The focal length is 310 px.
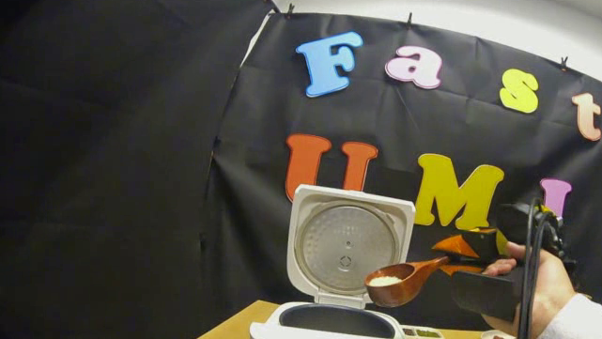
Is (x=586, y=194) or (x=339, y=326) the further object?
(x=586, y=194)

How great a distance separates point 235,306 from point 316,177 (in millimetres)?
586

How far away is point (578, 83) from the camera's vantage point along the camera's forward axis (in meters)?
0.851

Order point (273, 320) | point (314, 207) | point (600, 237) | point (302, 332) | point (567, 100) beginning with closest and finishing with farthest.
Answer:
point (302, 332) < point (273, 320) < point (314, 207) < point (600, 237) < point (567, 100)

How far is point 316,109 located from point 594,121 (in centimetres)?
113.6

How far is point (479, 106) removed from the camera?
3.093 ft

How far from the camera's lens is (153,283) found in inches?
31.08

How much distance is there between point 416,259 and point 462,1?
135.6 centimetres

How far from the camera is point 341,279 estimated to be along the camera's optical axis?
1.697 ft

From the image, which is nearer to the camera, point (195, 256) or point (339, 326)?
point (339, 326)

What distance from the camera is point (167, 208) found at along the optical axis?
869 mm

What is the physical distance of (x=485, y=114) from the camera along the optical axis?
932mm

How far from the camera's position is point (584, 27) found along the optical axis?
919mm

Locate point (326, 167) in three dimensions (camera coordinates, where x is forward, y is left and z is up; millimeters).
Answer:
(1010, -84, 7)

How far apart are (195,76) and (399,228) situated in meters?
0.833

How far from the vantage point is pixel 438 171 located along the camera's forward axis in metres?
0.944

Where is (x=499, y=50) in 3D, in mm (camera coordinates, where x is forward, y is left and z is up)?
(970, -744, 622)

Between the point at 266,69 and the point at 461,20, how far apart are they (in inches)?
33.77

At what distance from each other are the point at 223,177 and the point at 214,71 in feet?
1.380

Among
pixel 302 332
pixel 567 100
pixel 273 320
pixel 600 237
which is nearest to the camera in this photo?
pixel 302 332

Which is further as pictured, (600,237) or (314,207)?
(600,237)

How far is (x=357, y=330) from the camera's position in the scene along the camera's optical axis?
0.448 m

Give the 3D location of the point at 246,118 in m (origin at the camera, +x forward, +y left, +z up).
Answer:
(1.073, 0.206, 0.210)
